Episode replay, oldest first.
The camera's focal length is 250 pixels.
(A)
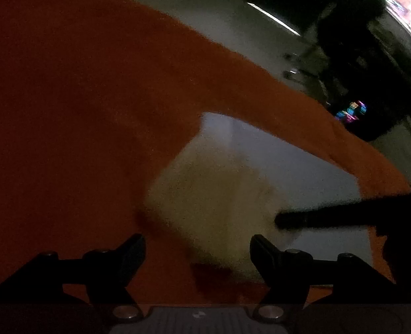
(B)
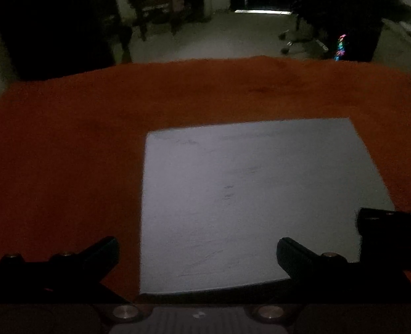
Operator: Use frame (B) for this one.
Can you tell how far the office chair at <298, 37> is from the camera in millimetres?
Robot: About 1937 mm
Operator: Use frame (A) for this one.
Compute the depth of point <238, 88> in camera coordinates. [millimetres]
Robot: About 460 mm
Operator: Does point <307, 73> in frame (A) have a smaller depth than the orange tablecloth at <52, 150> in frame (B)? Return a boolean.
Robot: False
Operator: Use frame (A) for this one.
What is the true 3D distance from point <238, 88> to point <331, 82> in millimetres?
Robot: About 1626 mm
